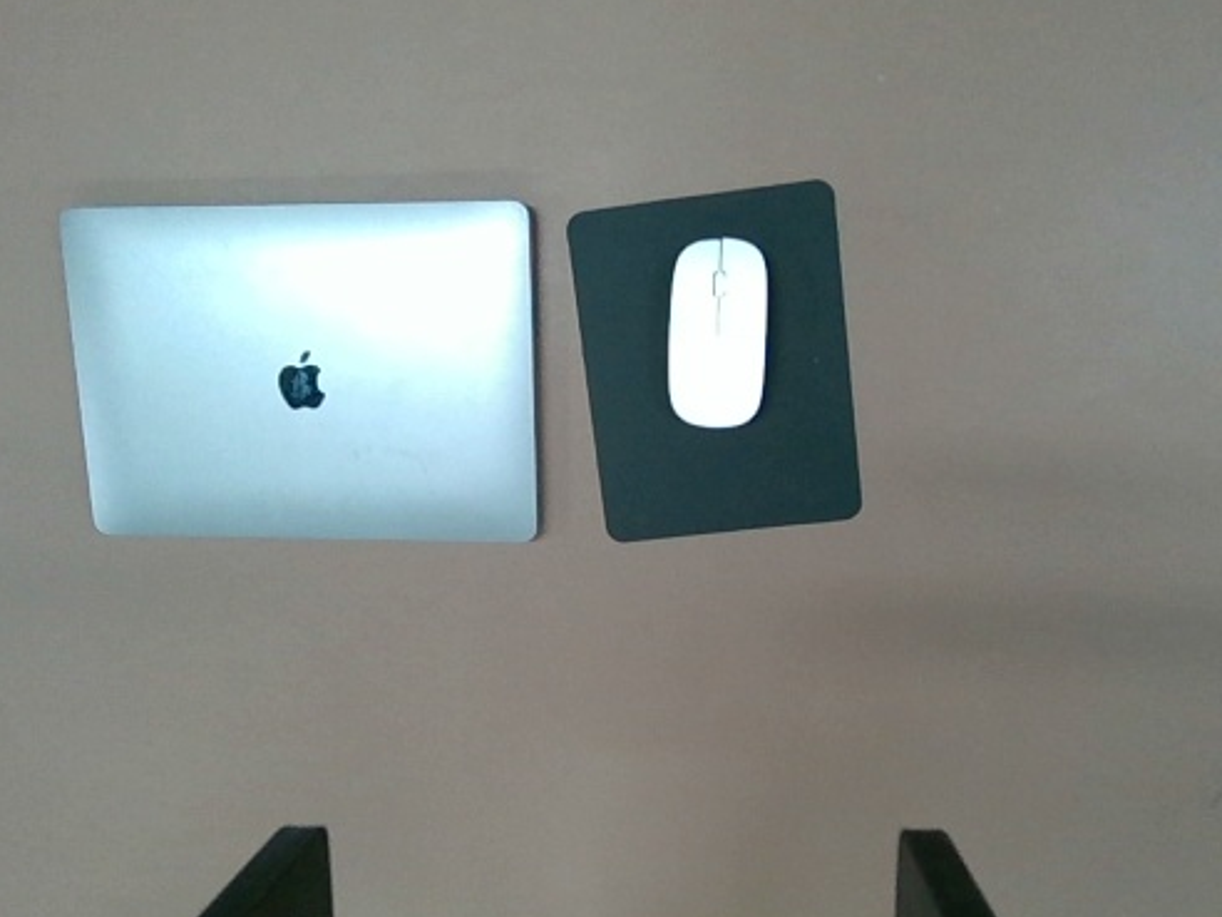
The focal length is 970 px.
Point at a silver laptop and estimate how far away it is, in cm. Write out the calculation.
Pixel: (299, 369)
Edge pixels: (77, 377), (531, 371)
Apparent size = sqrt((531 - 77)^2 + (377 - 371)^2) = 454 px
Actual size: about 30.2 cm
Depth = focal length * actual size / apparent size = 970 * 30.2 / 454 = 64.5 cm
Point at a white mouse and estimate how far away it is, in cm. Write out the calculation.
Pixel: (719, 279)
Edge pixels: (717, 239), (717, 428)
Apparent size = 428 - 239 = 189 px
Actual size: about 11.4 cm
Depth = focal length * actual size / apparent size = 970 * 11.4 / 189 = 58.5 cm
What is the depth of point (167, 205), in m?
0.605
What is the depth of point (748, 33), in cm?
56.6
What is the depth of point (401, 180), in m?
0.594
